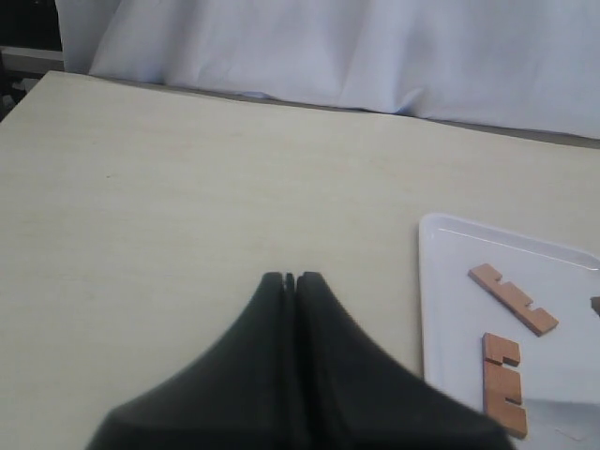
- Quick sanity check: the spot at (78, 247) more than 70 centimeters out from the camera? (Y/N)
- N
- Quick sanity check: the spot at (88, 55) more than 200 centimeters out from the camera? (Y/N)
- N
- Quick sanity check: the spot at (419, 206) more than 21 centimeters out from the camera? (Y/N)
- Y
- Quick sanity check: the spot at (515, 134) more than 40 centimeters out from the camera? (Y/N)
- Y
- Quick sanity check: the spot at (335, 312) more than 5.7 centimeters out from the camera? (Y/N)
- Y
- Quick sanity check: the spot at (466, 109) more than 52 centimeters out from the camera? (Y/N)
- Y
